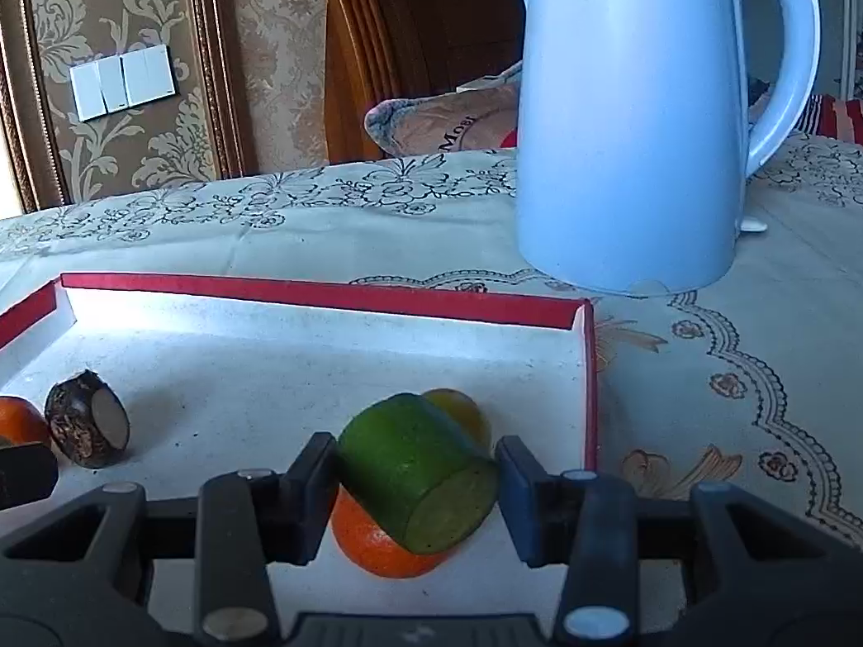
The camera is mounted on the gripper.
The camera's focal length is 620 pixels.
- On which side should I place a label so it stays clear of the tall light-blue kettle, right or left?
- Left
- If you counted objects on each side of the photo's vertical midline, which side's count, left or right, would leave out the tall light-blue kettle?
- Left
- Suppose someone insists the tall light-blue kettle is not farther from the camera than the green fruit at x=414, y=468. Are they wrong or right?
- Wrong
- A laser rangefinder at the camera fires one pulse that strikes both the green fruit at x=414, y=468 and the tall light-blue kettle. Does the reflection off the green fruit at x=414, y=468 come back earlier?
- Yes
